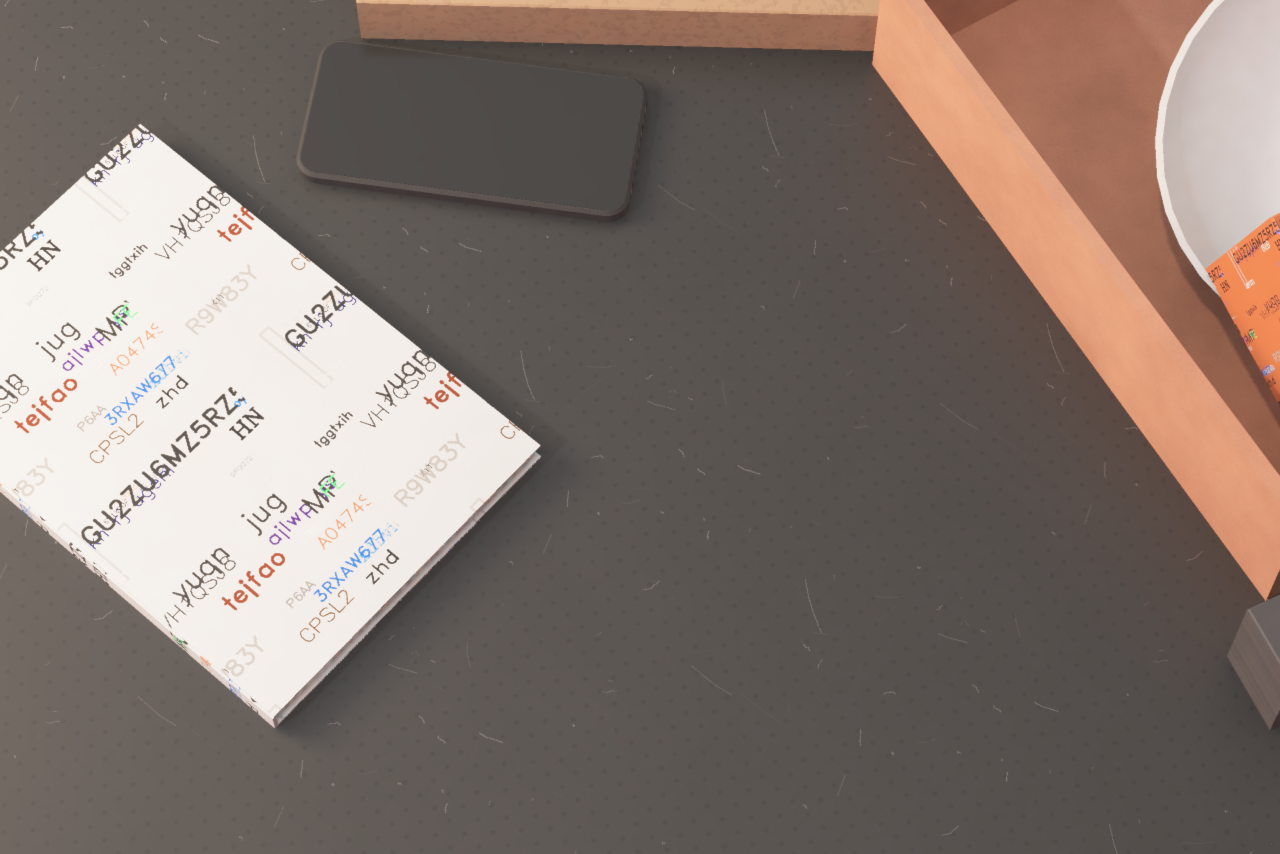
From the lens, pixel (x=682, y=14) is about 1.5 metres away.
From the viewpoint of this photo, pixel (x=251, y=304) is 1.4 metres away.
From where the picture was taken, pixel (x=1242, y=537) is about 1.4 metres away.
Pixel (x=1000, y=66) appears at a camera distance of 1.5 metres.
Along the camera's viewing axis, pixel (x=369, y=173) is 1.5 metres out.
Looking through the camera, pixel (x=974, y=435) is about 1.4 metres away.
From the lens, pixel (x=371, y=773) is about 1.3 metres away.
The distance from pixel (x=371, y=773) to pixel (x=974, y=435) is 0.3 metres.
